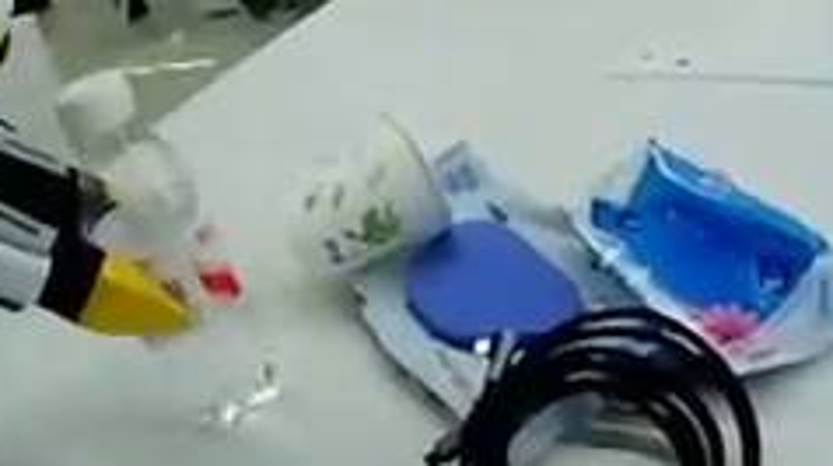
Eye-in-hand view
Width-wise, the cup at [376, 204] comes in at 0.059m.
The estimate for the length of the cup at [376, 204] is 0.086m.
